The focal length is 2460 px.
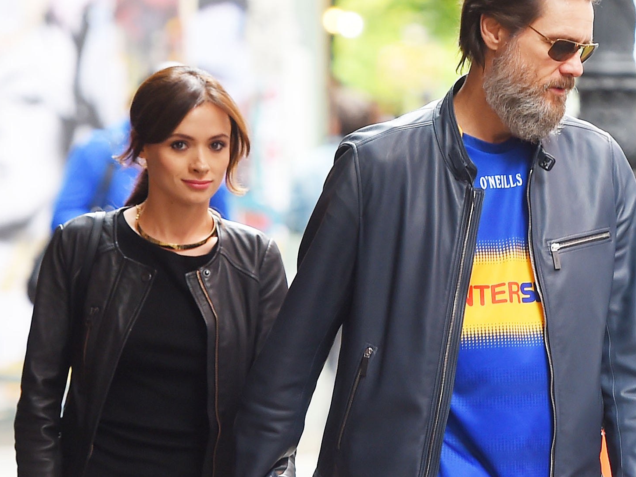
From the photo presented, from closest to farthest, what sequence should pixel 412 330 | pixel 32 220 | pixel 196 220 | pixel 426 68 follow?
pixel 412 330 < pixel 196 220 < pixel 32 220 < pixel 426 68

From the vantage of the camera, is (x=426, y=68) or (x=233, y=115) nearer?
(x=233, y=115)

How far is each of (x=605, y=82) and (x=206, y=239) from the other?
3.12m

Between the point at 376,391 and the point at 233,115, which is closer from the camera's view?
the point at 376,391

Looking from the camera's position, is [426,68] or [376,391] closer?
[376,391]

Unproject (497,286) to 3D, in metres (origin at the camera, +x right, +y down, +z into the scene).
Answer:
(0.44, 0.12, 6.02)

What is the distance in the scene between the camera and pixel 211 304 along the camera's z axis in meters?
6.84

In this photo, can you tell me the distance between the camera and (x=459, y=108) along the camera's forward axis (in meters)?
6.42

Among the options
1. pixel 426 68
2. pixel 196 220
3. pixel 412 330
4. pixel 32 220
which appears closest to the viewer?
pixel 412 330

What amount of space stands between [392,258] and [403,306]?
146 millimetres

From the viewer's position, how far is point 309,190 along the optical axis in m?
20.6

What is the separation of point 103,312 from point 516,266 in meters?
1.33

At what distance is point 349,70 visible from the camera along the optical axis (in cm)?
6055

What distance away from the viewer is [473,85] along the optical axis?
6404mm

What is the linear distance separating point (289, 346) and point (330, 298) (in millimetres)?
167

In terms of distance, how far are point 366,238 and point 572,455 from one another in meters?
0.74

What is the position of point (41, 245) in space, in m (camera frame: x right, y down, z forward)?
(-2.33, 0.06, 20.72)

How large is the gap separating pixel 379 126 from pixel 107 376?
105 centimetres

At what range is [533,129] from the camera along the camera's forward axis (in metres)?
6.01

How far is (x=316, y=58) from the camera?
22974mm

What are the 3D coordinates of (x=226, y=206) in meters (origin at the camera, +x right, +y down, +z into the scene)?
(-0.39, -0.14, 10.61)

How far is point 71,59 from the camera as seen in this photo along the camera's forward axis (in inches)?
809

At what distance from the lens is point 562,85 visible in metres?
6.04
